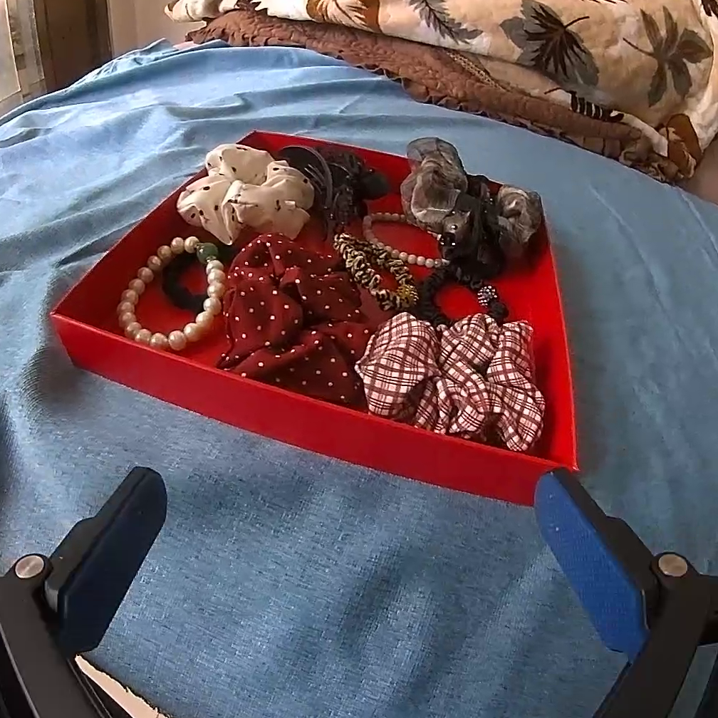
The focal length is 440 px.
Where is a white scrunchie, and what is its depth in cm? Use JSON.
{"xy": [246, 198], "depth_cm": 22.7}
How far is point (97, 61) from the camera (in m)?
0.84
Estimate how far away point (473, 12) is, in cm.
43.6
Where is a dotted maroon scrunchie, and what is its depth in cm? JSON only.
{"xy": [299, 319], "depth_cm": 18.6}
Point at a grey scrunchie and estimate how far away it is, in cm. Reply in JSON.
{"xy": [433, 189], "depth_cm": 25.8}
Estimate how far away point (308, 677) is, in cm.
12.4
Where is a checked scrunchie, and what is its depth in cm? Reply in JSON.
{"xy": [456, 383], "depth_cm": 17.7}
